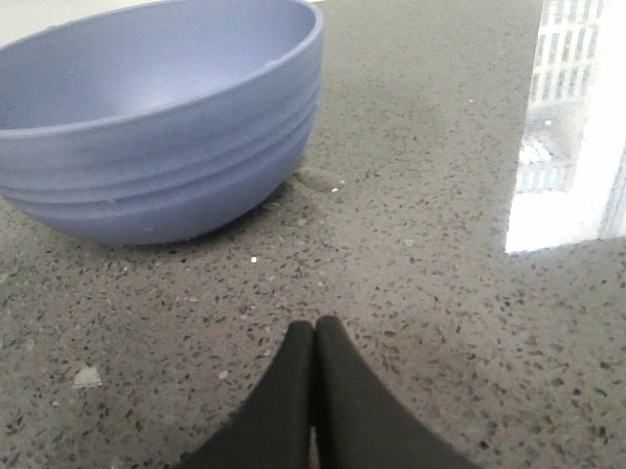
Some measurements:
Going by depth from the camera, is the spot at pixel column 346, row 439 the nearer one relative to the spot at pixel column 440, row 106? yes
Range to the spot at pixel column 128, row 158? around 5.6 inches
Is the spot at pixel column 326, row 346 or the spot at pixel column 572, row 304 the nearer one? the spot at pixel column 326, row 346
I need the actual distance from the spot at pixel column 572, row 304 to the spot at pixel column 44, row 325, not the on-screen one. around 7.3 inches
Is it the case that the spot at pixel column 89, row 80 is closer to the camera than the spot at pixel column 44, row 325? no
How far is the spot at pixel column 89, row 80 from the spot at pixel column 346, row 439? around 8.6 inches
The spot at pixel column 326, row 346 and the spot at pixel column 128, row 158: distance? around 3.4 inches
